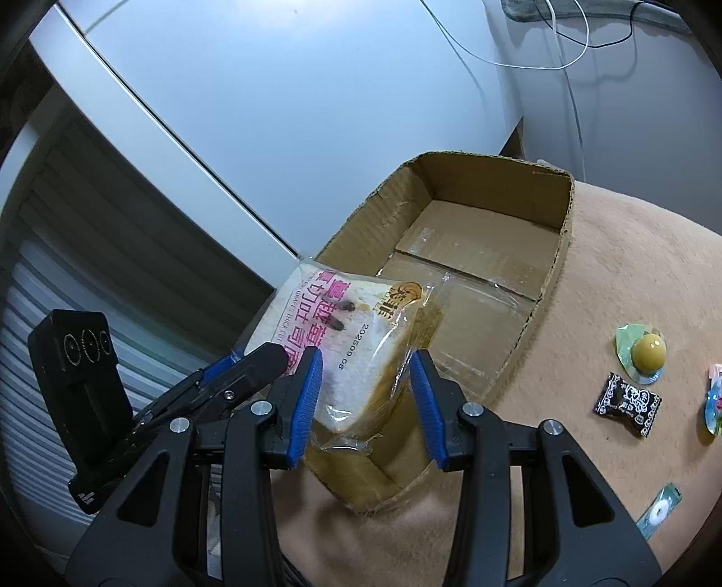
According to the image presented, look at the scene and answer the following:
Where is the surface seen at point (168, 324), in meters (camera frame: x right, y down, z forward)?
(-0.276, 0.055, 0.324)

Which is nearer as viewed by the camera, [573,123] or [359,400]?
[359,400]

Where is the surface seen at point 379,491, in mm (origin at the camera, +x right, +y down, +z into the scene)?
(9, 119, 129)

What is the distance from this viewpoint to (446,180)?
0.838 ft

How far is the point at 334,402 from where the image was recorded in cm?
11.6

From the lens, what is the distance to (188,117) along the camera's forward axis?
0.161m

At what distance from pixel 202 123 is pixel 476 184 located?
246 mm

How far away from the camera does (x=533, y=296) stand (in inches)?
7.03

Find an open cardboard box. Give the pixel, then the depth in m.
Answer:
(474, 253), 0.226 m

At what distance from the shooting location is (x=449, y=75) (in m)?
0.317

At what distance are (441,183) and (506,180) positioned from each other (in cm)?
7.6

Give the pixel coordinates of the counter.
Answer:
(632, 280)

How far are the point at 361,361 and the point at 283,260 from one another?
17.3 centimetres

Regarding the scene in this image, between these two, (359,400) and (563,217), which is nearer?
(359,400)

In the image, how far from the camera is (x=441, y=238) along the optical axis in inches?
9.92

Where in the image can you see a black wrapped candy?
(627, 404)

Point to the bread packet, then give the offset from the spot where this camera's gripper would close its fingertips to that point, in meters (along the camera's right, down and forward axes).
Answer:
(343, 343), offset (-0.010, -0.010, -0.002)

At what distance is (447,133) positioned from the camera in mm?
359

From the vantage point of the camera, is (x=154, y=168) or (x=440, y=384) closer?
(x=440, y=384)

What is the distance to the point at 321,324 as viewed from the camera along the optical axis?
139 millimetres

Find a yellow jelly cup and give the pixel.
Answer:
(648, 352)

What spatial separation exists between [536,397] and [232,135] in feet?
0.995
